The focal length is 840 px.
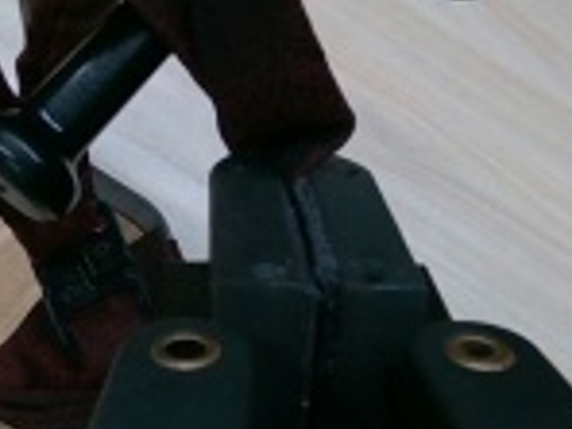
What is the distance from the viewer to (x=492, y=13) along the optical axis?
0.343 meters

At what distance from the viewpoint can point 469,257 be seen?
304 millimetres

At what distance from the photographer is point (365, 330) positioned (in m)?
0.081

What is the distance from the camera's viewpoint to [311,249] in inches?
3.47

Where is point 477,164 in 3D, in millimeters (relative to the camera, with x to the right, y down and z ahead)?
(70, -19, 318)

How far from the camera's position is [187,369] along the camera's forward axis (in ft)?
0.230

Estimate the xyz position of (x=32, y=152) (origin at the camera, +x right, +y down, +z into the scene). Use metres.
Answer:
(-0.026, -0.006, 0.083)

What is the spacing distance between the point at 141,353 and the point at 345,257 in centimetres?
2.4

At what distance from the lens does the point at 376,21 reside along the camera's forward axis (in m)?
0.329

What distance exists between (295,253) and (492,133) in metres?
0.252

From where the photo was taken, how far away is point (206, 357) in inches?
2.85

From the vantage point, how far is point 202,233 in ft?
0.927

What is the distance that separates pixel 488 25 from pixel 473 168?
6.4 cm

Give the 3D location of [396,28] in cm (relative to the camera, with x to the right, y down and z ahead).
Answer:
(4.2, -7.3, 33.0)

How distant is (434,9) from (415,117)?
1.98 inches

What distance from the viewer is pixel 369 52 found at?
324 millimetres
